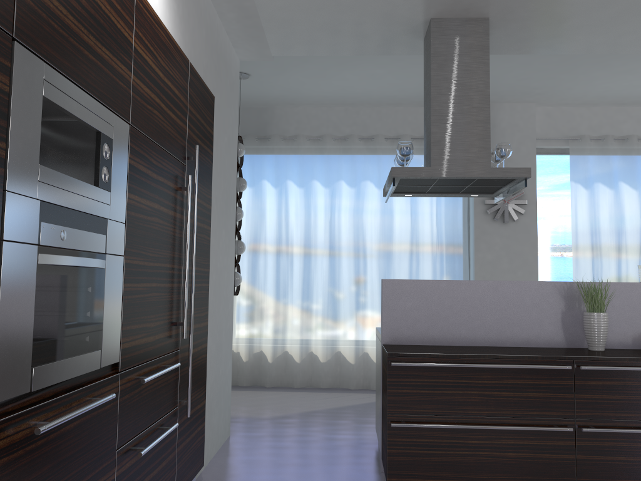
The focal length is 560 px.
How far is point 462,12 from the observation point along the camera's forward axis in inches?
155

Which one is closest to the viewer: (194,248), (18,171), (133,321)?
(18,171)

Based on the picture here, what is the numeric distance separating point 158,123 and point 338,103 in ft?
14.9

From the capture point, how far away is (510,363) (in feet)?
10.8

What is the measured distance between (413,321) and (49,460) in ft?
8.48

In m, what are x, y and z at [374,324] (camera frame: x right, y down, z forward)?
(0.66, 1.02, 6.72)

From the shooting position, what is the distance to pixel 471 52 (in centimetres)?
401

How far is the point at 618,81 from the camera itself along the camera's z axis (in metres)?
6.02

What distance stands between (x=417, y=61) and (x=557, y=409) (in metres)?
3.65

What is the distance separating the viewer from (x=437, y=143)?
3963 mm

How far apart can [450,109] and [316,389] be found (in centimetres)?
394

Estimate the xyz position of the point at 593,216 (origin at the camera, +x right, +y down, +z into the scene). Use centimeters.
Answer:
(329, -29, 670)

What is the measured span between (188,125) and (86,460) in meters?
1.83

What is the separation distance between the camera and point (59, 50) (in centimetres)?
171

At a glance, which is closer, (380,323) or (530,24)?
(530,24)

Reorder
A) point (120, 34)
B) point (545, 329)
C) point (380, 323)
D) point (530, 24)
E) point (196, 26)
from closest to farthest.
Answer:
point (120, 34) → point (196, 26) → point (545, 329) → point (530, 24) → point (380, 323)

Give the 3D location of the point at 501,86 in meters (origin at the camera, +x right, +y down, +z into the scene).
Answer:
(2.04, -1.73, 6.24)

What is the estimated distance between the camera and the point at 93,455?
77.6 inches

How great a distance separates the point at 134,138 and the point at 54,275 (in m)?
0.82

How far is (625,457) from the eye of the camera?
3.23 m

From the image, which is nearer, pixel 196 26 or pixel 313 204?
pixel 196 26

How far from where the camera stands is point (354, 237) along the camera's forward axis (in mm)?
6803

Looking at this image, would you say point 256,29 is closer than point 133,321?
No
